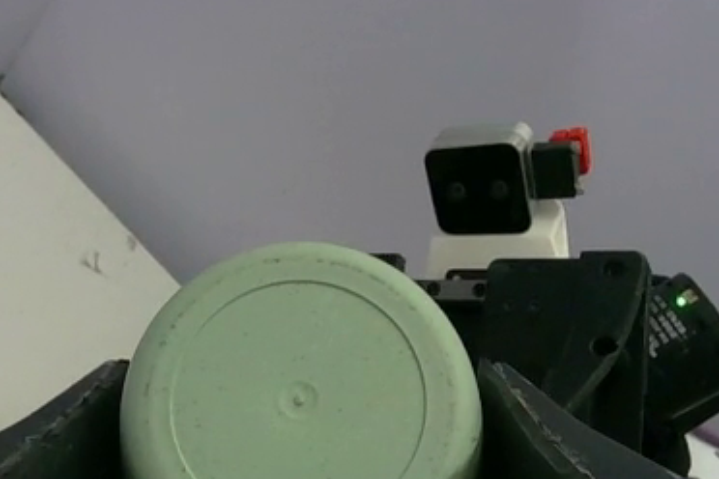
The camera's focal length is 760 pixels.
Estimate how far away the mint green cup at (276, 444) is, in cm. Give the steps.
Real size ≈ 5.5 cm
Endpoints: (122, 444), (478, 444)
Size in the image = 478 − 122 = 356 px
Depth = focal length × real size / size in the image = 760 × 5.5 / 356 = 11.7 cm
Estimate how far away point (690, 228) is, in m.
0.73
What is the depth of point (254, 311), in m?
0.12
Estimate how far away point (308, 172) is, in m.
0.83
